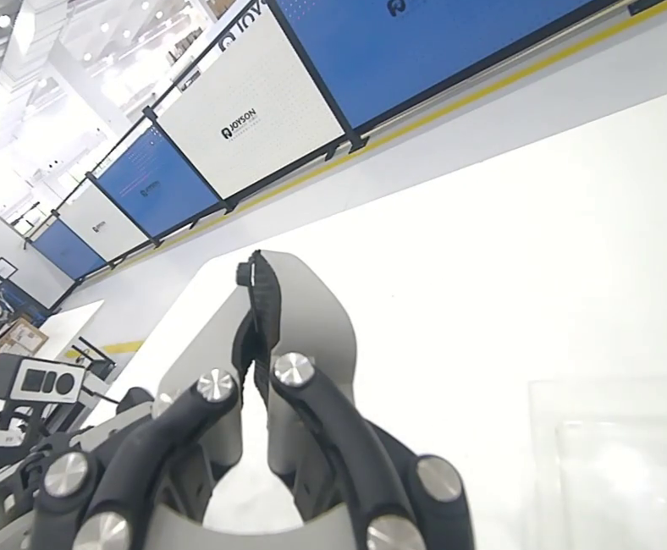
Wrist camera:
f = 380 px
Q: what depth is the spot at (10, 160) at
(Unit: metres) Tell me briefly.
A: About 4.40 metres from the camera.
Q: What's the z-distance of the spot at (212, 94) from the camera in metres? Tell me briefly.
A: Somewhere near 2.32 metres.
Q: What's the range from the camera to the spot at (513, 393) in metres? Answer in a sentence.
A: It's 0.30 metres away.
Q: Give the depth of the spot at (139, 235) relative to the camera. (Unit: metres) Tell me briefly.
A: Roughly 3.73 metres.
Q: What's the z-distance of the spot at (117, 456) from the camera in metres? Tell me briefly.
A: 0.06 metres.
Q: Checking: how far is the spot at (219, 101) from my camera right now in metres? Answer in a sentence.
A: That's 2.35 metres.
